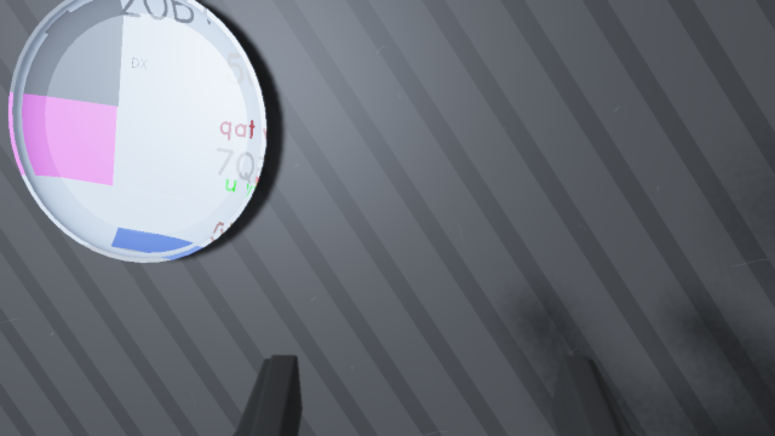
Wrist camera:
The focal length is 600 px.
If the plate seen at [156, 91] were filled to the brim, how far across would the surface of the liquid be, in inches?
5.3 inches.

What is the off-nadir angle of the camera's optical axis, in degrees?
12°.

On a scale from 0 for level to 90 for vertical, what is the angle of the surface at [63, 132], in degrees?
0°.

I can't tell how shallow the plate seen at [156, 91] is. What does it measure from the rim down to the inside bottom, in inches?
0.4 inches.

